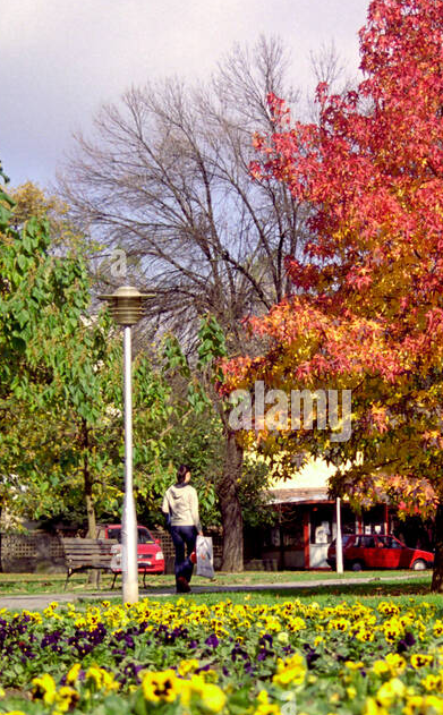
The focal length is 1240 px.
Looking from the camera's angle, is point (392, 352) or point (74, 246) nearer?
point (392, 352)

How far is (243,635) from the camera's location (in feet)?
21.5

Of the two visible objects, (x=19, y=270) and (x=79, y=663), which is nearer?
(x=79, y=663)

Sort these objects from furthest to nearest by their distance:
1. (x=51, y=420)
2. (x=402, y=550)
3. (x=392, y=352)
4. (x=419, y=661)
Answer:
(x=402, y=550), (x=51, y=420), (x=392, y=352), (x=419, y=661)

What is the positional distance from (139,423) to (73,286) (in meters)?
7.32

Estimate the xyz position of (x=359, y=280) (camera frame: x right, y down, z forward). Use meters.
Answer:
(1.59, -0.88, 14.34)

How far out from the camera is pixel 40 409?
2250cm

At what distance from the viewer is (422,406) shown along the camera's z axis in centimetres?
1465

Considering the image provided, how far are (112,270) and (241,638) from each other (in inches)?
987

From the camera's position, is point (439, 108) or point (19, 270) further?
point (19, 270)

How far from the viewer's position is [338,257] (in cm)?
1577

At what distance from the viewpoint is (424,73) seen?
1546 centimetres

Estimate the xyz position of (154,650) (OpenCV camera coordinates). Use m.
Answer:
(-0.33, 1.43, 5.96)

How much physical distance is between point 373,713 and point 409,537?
132 ft

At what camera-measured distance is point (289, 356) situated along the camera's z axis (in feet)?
47.8

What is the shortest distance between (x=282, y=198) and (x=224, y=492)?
25.6 ft

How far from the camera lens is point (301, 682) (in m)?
3.99

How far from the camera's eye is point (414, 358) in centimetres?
1404

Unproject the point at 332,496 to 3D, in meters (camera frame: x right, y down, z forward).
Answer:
(1.49, 1.87, 16.52)

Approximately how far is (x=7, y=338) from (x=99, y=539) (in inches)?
190

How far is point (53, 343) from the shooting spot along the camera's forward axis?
2172 centimetres

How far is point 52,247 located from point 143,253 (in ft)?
7.64

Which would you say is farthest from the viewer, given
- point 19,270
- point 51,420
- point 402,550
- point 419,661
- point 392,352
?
point 402,550
